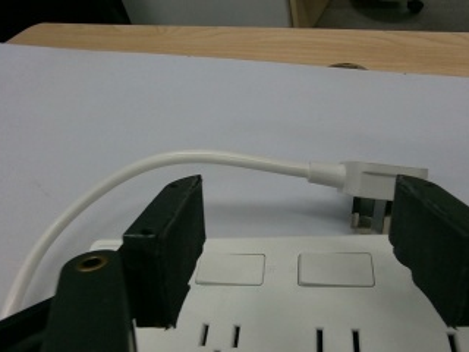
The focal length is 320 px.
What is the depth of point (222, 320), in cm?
12.4
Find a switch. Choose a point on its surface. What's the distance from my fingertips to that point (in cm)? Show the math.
Where the fingertips would meet: pixel (295, 194), depth ≈ 11.2 cm
Switch: pixel (329, 269), depth ≈ 12.9 cm
Ahead = object depth - fingertip depth = 12.9 - 11.2 = 1.7 cm
Right of the fingertips ≈ 1.5 cm
Down from the fingertips ≈ 3.1 cm
Total distance = sqrt(ahead^2 + right^2 + down^2) = sqrt(1.7^2 + 1.5^2 + 3.1^2) = 3.8 cm
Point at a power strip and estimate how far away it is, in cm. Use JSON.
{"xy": [285, 297], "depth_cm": 12.5}
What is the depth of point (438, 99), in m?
0.214
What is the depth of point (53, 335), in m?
0.050
